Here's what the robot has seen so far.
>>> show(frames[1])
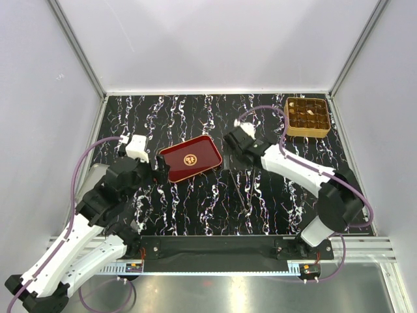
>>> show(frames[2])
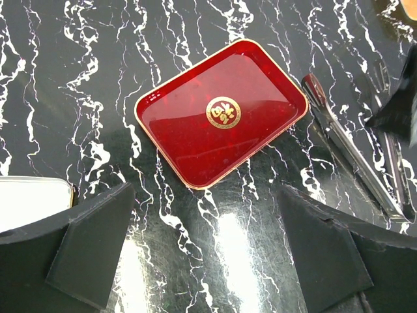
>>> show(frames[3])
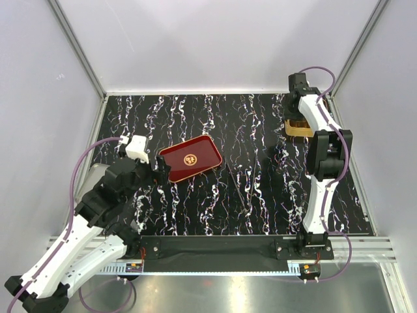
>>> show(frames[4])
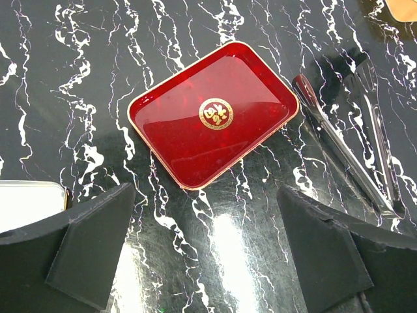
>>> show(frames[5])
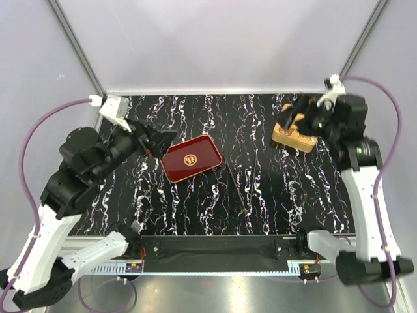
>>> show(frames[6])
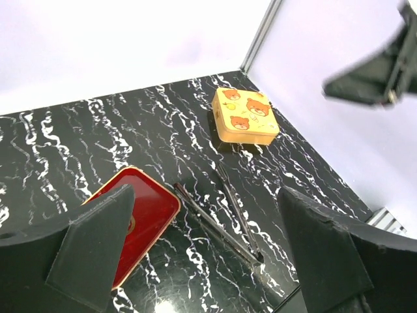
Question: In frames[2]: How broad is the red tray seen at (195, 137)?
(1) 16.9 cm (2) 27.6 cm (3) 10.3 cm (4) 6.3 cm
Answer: (1) 16.9 cm

